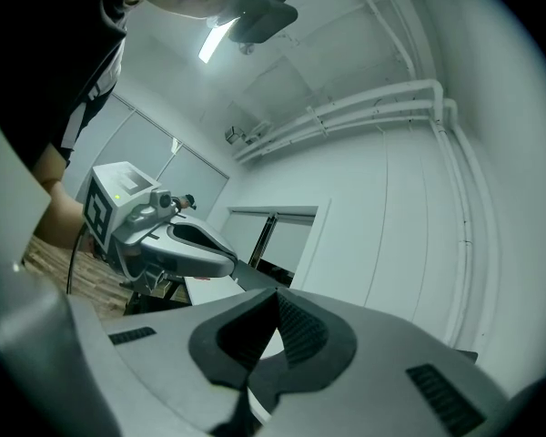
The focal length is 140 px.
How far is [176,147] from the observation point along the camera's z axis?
2188 mm

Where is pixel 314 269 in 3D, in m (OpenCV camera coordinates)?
(0.325, 0.407, 1.021)

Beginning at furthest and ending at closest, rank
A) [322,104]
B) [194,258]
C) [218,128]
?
[218,128]
[322,104]
[194,258]

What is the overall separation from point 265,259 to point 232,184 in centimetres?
195.7

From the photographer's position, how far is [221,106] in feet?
8.496

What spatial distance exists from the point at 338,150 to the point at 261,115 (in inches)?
79.13

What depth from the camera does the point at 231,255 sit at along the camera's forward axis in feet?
0.539

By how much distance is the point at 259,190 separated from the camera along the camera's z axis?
225.7cm

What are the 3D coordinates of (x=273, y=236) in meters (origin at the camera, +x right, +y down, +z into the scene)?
(0.006, 0.232, 1.782)

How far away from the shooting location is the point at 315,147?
181.5 cm

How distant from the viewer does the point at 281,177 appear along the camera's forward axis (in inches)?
79.11

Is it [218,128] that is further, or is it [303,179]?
[218,128]

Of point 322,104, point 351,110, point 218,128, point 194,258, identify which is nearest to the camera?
point 194,258

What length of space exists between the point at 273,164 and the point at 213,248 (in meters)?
2.490

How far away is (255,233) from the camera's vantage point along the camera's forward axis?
1.999 meters

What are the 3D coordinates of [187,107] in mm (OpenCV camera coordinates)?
(-1827, -2351, 2192)

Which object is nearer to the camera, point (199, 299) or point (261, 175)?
point (199, 299)

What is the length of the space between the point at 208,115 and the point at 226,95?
588 millimetres

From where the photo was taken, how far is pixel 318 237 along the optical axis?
1.115m

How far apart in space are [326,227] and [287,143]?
1.498m

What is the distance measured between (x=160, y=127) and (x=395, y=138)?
3663mm

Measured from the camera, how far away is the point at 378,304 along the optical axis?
0.619m

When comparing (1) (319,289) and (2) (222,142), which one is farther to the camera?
(2) (222,142)
